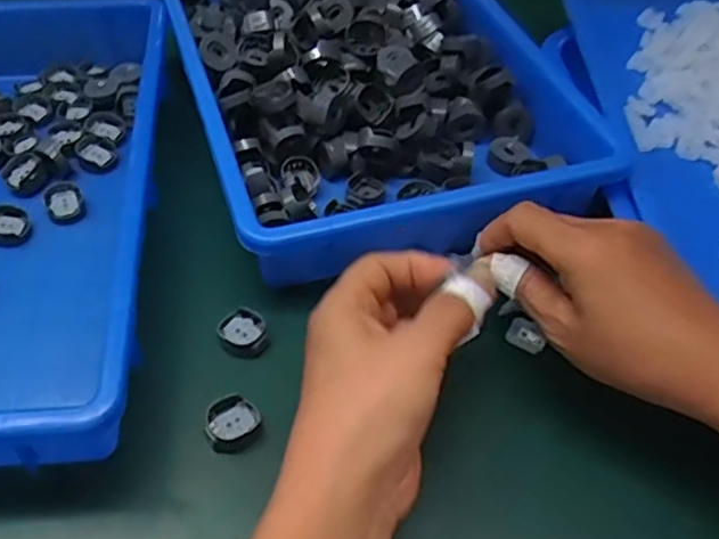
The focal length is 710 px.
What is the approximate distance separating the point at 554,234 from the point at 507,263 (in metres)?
0.04

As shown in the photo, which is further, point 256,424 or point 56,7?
point 56,7

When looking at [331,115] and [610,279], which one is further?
[331,115]

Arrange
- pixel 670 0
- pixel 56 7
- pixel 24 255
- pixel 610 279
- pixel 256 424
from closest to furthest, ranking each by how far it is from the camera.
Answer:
pixel 610 279 < pixel 256 424 < pixel 24 255 < pixel 56 7 < pixel 670 0

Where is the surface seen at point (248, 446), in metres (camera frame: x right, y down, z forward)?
(-0.058, 0.092, 0.367)

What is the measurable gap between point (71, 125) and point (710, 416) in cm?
44.4

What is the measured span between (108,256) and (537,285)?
261 mm

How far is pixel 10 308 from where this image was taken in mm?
416

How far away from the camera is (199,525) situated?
340 mm

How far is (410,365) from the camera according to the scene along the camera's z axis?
28.5 centimetres

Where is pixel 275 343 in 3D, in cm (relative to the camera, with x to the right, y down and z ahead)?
(-4.9, 4.3, 40.8)

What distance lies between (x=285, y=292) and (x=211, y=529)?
148 mm

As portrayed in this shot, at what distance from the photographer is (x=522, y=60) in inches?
20.96

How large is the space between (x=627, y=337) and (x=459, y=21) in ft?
1.15

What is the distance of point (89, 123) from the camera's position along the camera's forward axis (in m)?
0.51

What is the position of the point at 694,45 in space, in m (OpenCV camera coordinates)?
(0.247, -0.167, 0.550)

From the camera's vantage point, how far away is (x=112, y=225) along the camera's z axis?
45.6cm

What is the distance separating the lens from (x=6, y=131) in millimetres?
501

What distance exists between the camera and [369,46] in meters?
0.52

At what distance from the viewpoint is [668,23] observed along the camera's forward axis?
595 mm

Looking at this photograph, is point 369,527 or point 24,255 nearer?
point 369,527

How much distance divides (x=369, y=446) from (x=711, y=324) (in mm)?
175

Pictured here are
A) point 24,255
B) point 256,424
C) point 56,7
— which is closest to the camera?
point 256,424
